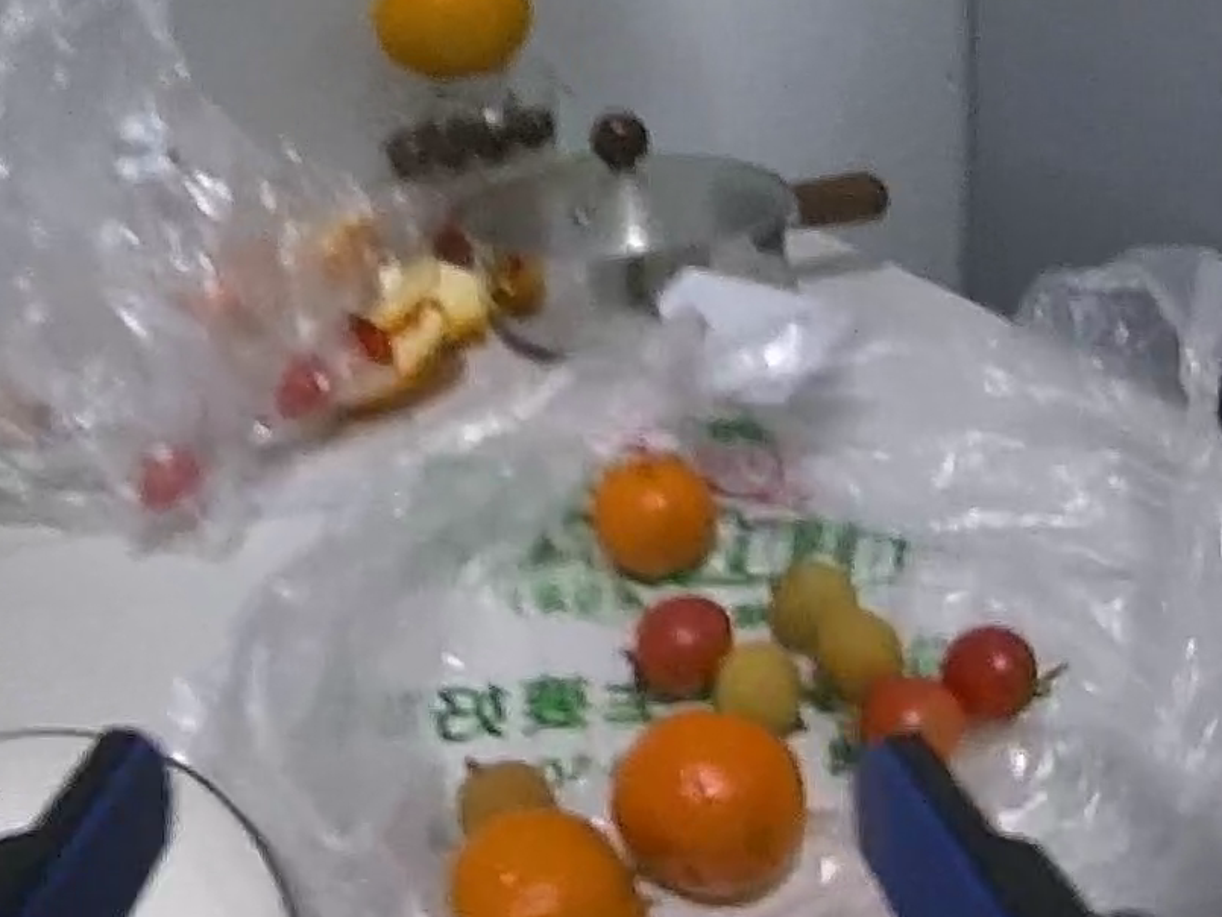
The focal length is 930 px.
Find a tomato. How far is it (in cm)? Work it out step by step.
Position in the image: (677, 647)
Opposite edges: (656, 694), (704, 597)
Apparent size = √((704 − 656)² + (694 − 597)²) = 108 px
Physical size ≈ 3.0 cm
Depth = focal length × physical size ÷ apparent size = 930 × 3.0 ÷ 108 = 25.8 cm
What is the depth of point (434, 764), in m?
0.25
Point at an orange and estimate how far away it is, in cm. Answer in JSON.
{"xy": [711, 803], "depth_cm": 18.6}
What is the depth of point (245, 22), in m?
0.57
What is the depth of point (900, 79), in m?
0.76
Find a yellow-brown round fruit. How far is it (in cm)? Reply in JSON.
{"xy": [812, 591], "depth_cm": 25.7}
